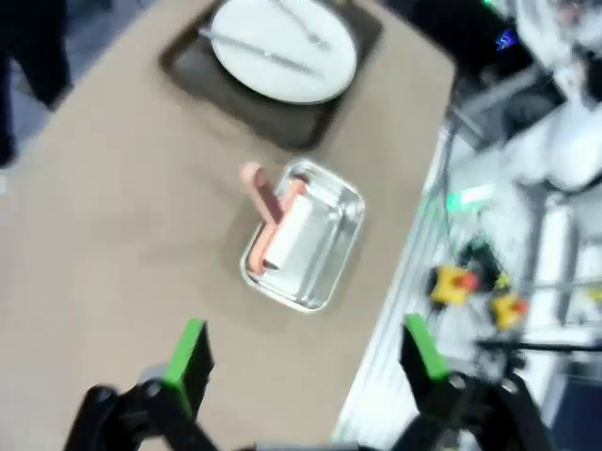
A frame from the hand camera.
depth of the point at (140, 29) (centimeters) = 45.9
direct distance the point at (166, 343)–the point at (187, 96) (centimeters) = 35.6
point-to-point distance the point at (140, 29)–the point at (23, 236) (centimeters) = 37.6
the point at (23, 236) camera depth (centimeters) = 35.5
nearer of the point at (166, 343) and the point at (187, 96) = point at (166, 343)
